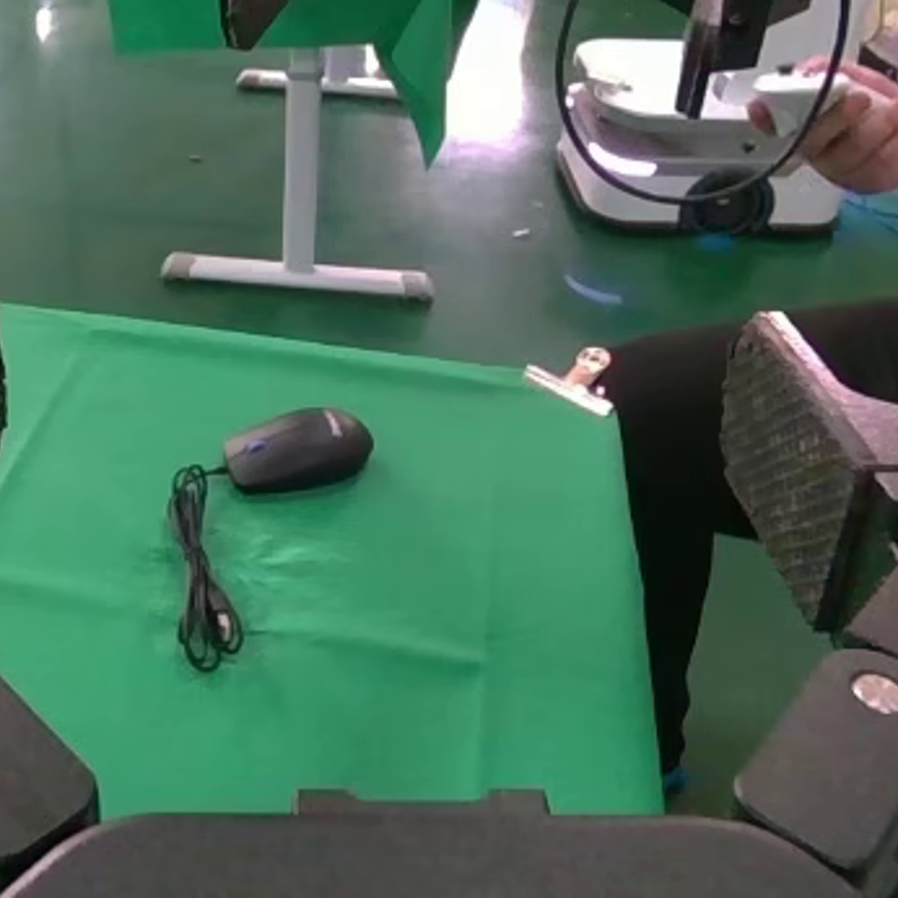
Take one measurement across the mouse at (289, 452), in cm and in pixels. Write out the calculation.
Physical span ≈ 10.3 cm
Opposite edges: (226, 469), (369, 433)
Apparent span = √((369 − 226)² + (469 − 433)²) = 147 px
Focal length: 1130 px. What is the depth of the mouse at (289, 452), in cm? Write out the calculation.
Depth = focal length × physical span ÷ apparent span = 1130 × 10.3 ÷ 147 = 79.2 cm
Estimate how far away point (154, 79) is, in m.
3.125
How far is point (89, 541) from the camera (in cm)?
73.0
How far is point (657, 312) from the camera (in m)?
2.255
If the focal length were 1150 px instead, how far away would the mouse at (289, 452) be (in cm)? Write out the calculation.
Depth = focal length × physical span ÷ apparent span = 1150 × 10.3 ÷ 147 = 80.6 cm
